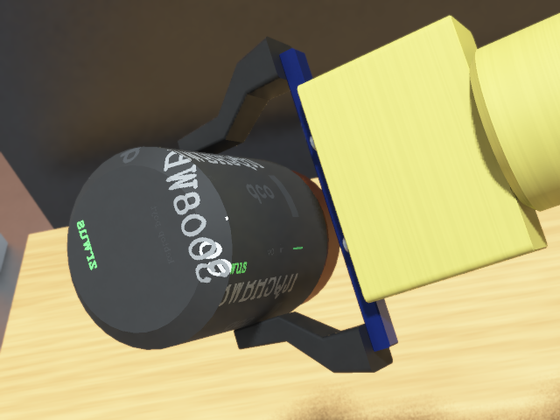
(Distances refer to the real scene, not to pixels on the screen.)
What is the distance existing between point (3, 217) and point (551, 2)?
64.66 inches

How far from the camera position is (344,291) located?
62.8 centimetres

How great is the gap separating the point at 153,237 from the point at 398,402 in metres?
0.365

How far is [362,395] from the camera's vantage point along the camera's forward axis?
564 mm

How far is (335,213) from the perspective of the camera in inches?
9.96

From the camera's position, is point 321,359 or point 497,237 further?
point 321,359

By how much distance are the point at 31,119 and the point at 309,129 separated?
1.764ft

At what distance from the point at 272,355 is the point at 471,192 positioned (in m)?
0.402

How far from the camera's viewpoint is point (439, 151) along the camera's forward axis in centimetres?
22.9

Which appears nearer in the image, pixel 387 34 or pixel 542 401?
pixel 542 401

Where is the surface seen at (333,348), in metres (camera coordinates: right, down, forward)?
(0.017, 0.044, 0.248)

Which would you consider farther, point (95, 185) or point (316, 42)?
point (316, 42)

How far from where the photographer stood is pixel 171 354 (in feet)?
2.060

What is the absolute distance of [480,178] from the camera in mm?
223

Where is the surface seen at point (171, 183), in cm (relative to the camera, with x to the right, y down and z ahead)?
(-3.2, -0.8, 23.0)

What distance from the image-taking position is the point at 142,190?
235 millimetres

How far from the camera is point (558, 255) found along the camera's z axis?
1.979ft
